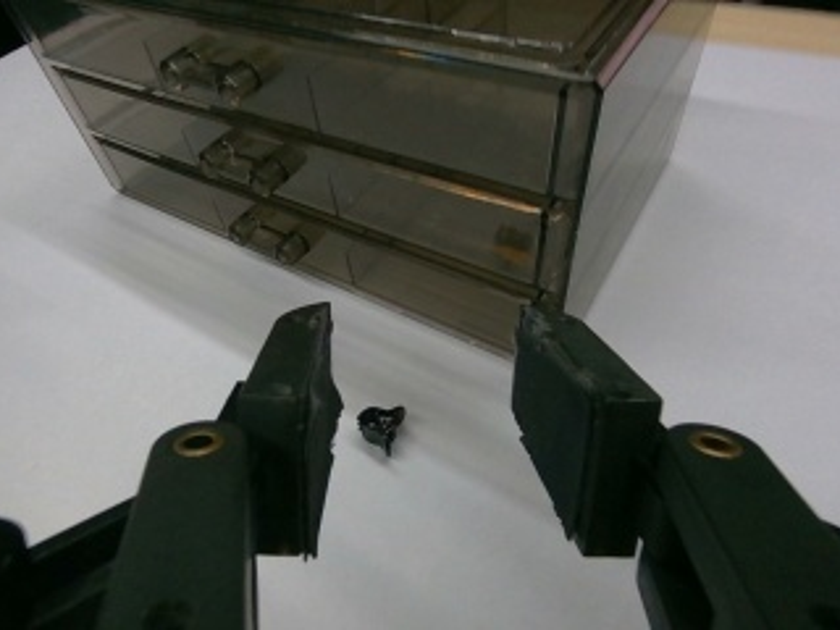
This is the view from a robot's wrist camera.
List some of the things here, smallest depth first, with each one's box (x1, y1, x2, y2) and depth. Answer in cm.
transparent gray drawer box: [8, 0, 711, 352]; 13.5 cm
small black plastic part: [357, 407, 404, 457]; 17.5 cm

